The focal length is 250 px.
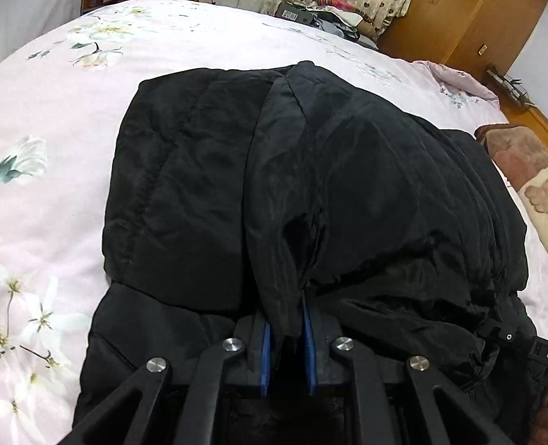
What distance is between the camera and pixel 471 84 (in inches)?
29.76

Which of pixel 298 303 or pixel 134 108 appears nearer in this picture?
pixel 298 303

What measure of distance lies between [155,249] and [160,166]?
0.141ft

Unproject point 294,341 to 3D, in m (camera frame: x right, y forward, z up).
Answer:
(0.008, 0.093, -0.049)

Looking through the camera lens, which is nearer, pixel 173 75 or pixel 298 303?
pixel 298 303

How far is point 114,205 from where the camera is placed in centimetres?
10.8

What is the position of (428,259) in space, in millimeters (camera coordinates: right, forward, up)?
(95, 129, -22)

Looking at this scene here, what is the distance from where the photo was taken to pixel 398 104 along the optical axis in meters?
0.462

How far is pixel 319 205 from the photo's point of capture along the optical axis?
12.7 centimetres

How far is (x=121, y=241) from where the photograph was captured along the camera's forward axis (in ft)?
0.337

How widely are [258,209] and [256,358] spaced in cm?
6.2

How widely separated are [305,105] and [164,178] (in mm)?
93

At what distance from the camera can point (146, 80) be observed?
0.473 ft

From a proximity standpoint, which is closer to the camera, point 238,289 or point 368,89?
point 238,289

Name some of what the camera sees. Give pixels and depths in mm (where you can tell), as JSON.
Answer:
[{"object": "wooden wardrobe", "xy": [467, 8]}, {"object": "pink floral bed", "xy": [46, 205]}, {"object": "large black puffer jacket", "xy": [287, 180], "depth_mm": 116}]

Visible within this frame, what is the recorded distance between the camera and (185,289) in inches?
3.98

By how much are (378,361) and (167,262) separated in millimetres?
94

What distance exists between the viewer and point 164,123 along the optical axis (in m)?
0.126
